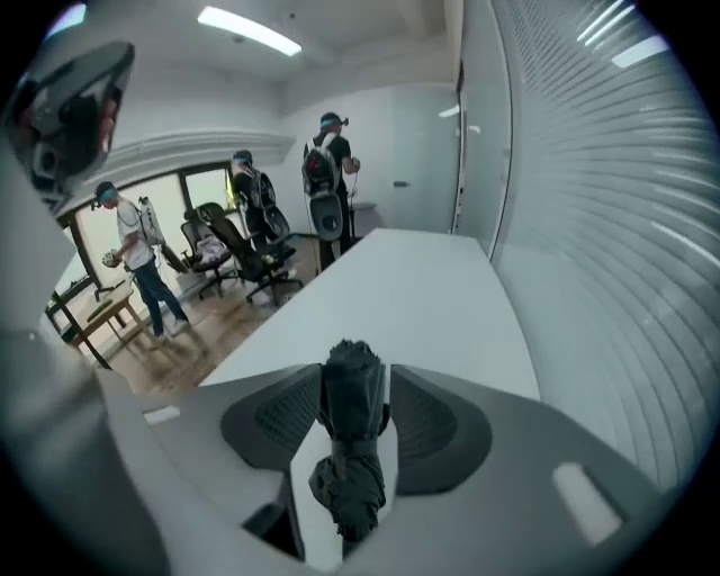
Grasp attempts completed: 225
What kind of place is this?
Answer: An indoor office-like room
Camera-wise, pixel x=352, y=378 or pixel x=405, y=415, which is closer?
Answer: pixel x=405, y=415
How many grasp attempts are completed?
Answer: 225 grasp attempts
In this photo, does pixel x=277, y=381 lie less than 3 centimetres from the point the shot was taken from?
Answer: no
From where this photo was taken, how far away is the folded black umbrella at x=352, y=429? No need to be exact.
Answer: 10 centimetres
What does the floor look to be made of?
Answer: Wood, or something wood-like
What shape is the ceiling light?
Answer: The ceiling light is a long, narrow rectangle.
